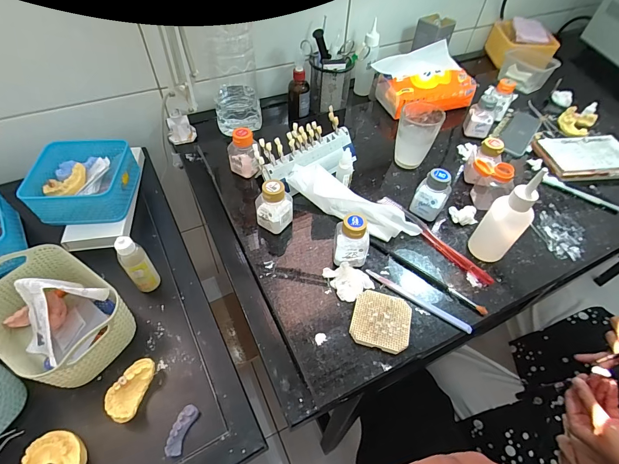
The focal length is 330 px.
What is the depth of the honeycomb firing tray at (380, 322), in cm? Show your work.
Edge pixels: (352, 314), (410, 329)
Actual span: about 7.1 cm
Apparent span = sqrt((410 - 352)^2 + (329 - 314)^2) = 60 px
Depth = focal length * actual span / apparent span = 330 * 7.1 / 60 = 39.0 cm
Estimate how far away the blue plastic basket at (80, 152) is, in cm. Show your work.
Edge pixels: (19, 185), (138, 185)
Actual span: about 19.2 cm
Apparent span = 138 - 19 = 119 px
Depth = focal length * actual span / apparent span = 330 * 19.2 / 119 = 53.2 cm
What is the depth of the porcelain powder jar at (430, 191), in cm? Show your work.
Edge pixels: (444, 169), (420, 218)
Actual span: about 8.0 cm
Apparent span = sqrt((444 - 420)^2 + (218 - 169)^2) = 55 px
Depth = focal length * actual span / apparent span = 330 * 8.0 / 55 = 48.0 cm
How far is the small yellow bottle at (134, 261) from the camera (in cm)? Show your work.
Edge pixels: (118, 237), (155, 290)
Actual span: about 8.7 cm
Apparent span = sqrt((155 - 118)^2 + (290 - 237)^2) = 65 px
Depth = focal length * actual span / apparent span = 330 * 8.7 / 65 = 44.2 cm
